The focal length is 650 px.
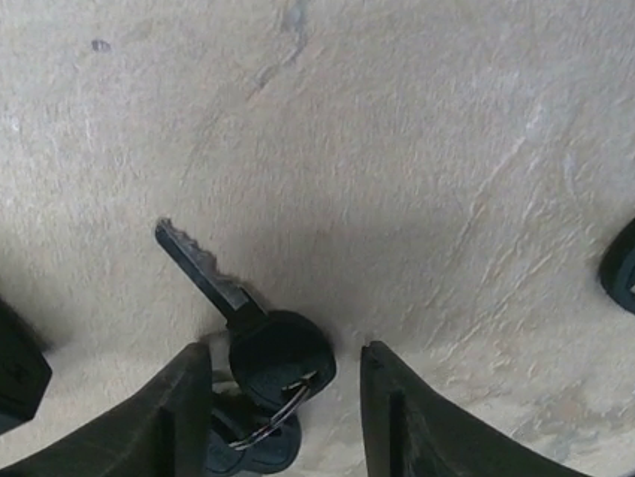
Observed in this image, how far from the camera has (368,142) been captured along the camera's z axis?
0.12m

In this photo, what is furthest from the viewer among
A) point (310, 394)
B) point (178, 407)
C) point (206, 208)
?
point (310, 394)

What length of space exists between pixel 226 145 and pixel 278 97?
13 millimetres

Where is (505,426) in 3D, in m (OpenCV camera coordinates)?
(0.050, 0.050, 0.170)

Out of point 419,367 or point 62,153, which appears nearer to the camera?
point 62,153

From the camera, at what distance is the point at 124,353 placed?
0.482 ft

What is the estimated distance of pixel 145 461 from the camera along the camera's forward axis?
0.269ft

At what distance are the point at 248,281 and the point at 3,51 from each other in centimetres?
6.3

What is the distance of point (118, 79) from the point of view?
0.12 metres

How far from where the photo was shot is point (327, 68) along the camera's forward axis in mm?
117

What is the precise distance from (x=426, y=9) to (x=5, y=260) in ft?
0.31

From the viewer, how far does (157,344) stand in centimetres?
14.6

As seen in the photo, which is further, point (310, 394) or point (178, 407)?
point (310, 394)

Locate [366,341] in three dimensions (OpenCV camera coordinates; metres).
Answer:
(0.011, 0.024, 0.151)

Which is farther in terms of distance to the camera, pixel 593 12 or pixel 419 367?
pixel 419 367

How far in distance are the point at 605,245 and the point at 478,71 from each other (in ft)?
0.17

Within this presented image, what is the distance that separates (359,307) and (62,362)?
70 mm

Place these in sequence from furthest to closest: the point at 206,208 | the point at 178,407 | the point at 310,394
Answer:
the point at 310,394 → the point at 206,208 → the point at 178,407

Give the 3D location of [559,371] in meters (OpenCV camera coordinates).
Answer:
(0.060, 0.033, 0.161)

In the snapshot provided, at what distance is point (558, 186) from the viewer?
133 millimetres

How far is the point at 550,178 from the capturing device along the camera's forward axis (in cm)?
13.2

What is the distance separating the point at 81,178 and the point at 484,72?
0.253ft

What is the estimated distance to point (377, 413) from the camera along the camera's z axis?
0.11 metres
